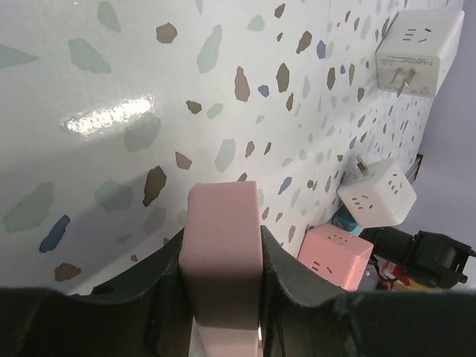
> If we cropped this photo down to only its left half, would the pink block seen at (336, 254) still be in it?
No
> Which statement about distance from the camera is true: the pink socket strip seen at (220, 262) is nearer or the pink block seen at (336, 254) is nearer?
The pink socket strip is nearer
> Consider two claims. First: the pink socket strip is farther from the lens than the pink block seen at (336, 254). Second: the pink block seen at (336, 254) is farther from the lens than the pink socket strip. Which one is wrong, the second claim or the first claim?
The first claim
> Suppose the camera were aimed squarely at the pink block seen at (336, 254). Which way, right or left, should it pan to center the pink socket strip?
Left
